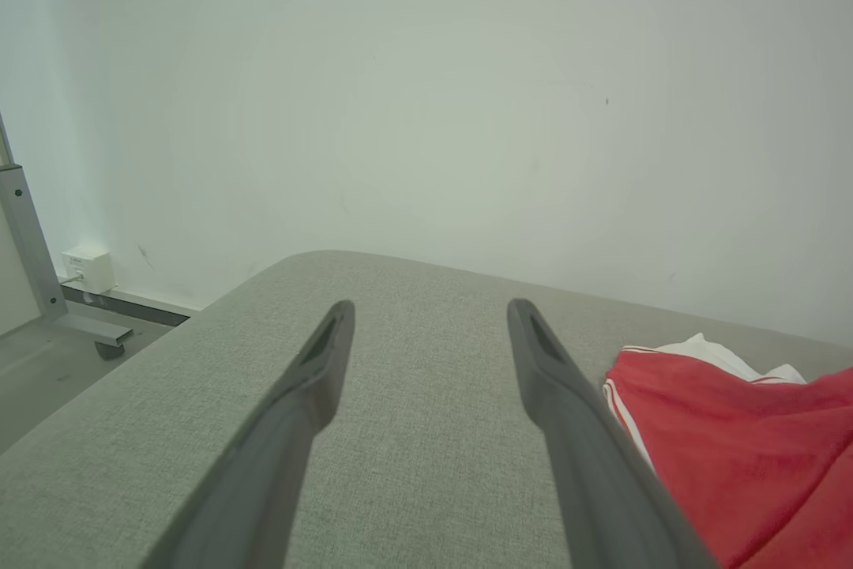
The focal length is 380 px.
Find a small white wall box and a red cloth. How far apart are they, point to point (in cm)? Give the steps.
Small white wall box: at (87, 261), depth: about 81.7 cm
Red cloth: at (792, 463), depth: about 25.1 cm
Difference across the image: about 102.9 cm
Depth difference = 81.7 - 25.1 = 56.6 cm
Distance = sqrt(difference across the image^2 + depth difference^2) = sqrt(102.9^2 + 56.6^2) = 117.4 cm
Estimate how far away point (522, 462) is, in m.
0.25
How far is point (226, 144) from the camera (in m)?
0.69
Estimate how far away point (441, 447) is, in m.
0.25
